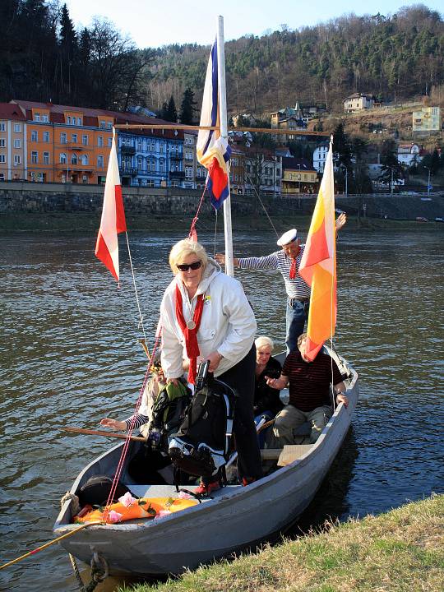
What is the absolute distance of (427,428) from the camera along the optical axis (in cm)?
1102

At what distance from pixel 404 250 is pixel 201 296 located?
50.6m

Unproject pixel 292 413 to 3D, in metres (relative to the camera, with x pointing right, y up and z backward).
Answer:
(0.92, -1.55, -8.93)

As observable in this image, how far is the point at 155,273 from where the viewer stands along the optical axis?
3541 cm

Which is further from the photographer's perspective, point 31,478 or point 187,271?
point 31,478

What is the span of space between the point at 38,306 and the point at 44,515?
1596 centimetres

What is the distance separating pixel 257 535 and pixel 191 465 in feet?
4.03

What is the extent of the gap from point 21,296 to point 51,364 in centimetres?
1115

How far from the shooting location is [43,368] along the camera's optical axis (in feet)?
48.3

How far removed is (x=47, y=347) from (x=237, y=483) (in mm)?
10464

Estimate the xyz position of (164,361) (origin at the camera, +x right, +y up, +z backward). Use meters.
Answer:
(-0.58, -0.66, -6.85)

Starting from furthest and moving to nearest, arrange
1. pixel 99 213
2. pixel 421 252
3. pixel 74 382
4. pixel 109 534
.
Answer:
pixel 99 213
pixel 421 252
pixel 74 382
pixel 109 534

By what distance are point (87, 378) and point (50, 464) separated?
4478mm

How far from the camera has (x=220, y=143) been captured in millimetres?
10227

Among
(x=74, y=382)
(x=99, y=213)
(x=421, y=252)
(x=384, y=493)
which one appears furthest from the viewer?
(x=99, y=213)

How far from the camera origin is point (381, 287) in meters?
29.8

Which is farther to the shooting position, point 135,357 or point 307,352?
point 135,357

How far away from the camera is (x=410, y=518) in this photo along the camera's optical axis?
6348mm

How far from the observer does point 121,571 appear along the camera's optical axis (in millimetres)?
6285

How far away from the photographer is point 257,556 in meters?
5.87

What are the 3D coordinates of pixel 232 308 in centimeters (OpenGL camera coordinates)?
(9, -12, -623)

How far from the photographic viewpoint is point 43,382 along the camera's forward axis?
13.7 metres

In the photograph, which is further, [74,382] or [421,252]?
[421,252]
